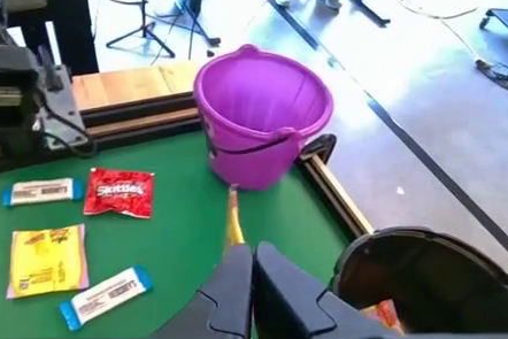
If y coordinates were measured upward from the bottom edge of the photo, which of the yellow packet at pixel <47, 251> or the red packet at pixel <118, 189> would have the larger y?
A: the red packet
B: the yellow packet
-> A: the red packet
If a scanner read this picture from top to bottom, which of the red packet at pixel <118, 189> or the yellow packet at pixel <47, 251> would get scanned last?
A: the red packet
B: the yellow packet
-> B: the yellow packet
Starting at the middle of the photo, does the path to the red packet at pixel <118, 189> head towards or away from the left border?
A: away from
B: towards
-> B: towards
